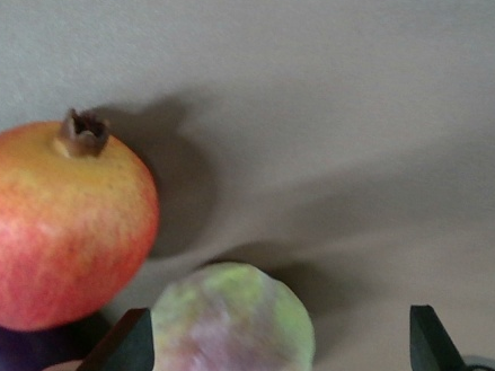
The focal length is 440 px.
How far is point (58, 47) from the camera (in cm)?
18.6
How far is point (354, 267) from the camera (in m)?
0.22
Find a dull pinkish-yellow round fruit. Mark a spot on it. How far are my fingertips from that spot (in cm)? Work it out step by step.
Where the fingertips would meet: pixel (281, 315), depth ≈ 16.4 cm
Dull pinkish-yellow round fruit: pixel (53, 202), depth ≈ 14.1 cm
Ahead = object depth − fingertip depth = 14.1 − 16.4 = -2.3 cm
Right of the fingertips ≈ -7.3 cm
Down from the fingertips ≈ -4.5 cm
Straight-line distance = √(ahead² + right² + down²) = √((-2.3)² + (-7.3)² + (-4.5)²) = 8.9 cm
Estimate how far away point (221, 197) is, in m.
0.21
